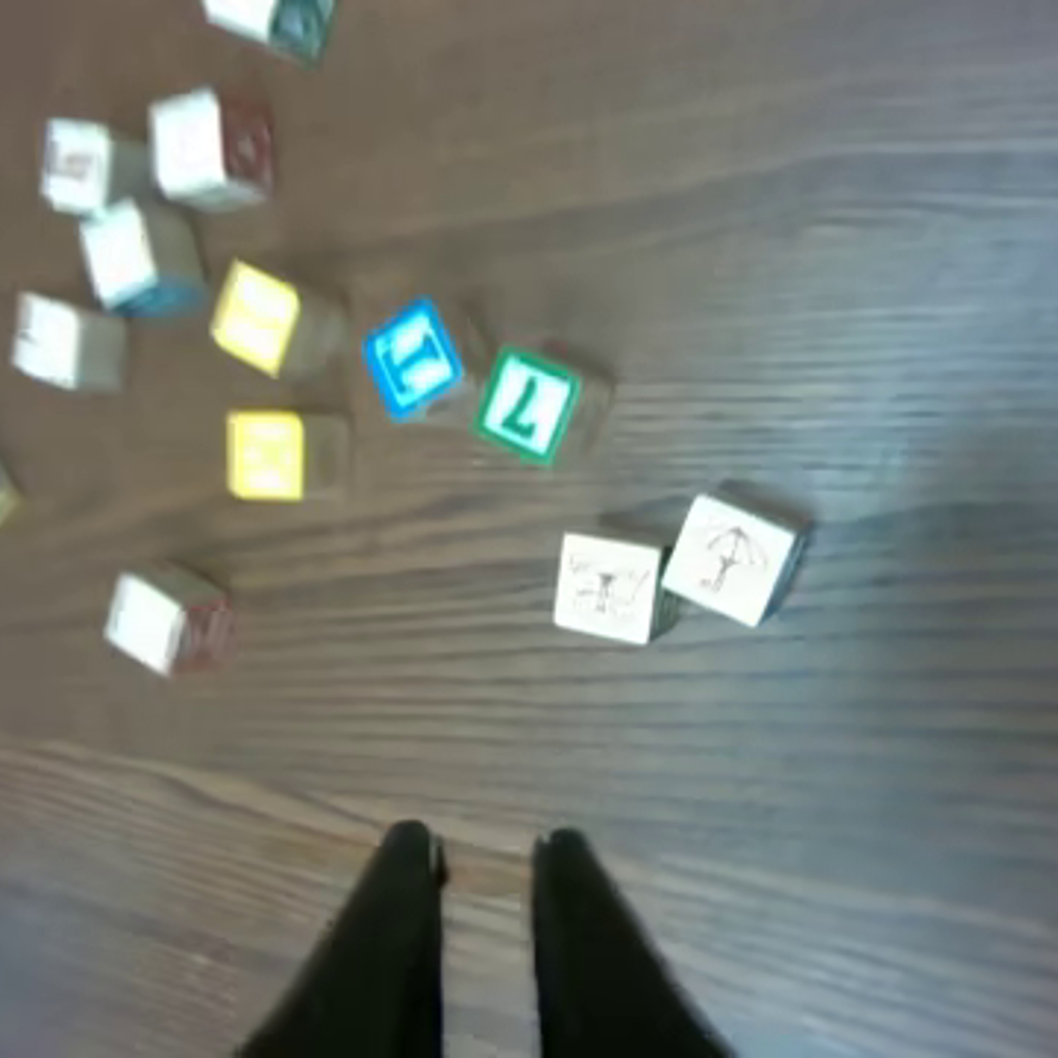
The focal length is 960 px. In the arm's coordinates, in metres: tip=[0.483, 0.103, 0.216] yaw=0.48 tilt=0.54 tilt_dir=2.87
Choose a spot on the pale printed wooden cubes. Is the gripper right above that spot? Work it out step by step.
Pale printed wooden cubes: at (736, 559)
Spot straight below the gripper: (800, 594)
Offset right in the image ~ -0.015 m
Offset up in the image ~ 0.012 m
Image right, in the arm's axes = (cos(yaw), sin(yaw)) = (cos(0.48), sin(0.48)) = (0.887, 0.462)
Image up, in the arm's axes = (-sin(yaw), cos(yaw)) = (-0.462, 0.887)
Move = offset right * image right + offset up * image up = -0.015 * (0.887, 0.462) + 0.012 * (-0.462, 0.887) = (-0.019, 0.004) m
Goal = tip + move = (0.483, 0.103) + (-0.019, 0.004) = (0.464, 0.107) m
Distance to move = sqrt((-0.019)**2 + 0.004**2) = 0.019 m
Lined up (within 0.02 m)? 0.019 < 0.02, so yes
